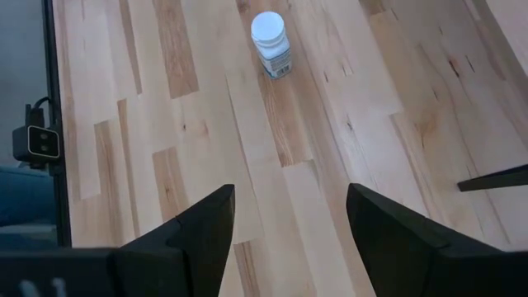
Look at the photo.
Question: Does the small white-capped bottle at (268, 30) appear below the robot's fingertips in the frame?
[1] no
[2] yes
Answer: [1] no

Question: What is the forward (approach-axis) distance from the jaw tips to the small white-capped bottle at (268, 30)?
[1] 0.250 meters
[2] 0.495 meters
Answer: [1] 0.250 meters

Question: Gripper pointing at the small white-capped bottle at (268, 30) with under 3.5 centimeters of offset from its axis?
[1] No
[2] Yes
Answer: [1] No

